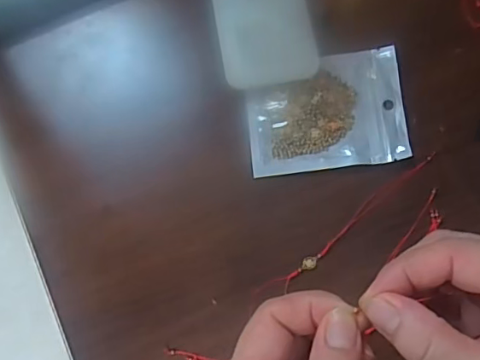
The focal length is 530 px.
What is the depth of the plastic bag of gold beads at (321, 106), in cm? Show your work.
Edges: (248, 129), (403, 103)
Actual span ≈ 10.8 cm
Apparent span = √((403 − 248)² + (129 − 103)²) = 157 px
Depth = focal length × actual span ÷ apparent span = 530 × 10.8 ÷ 157 = 36.5 cm
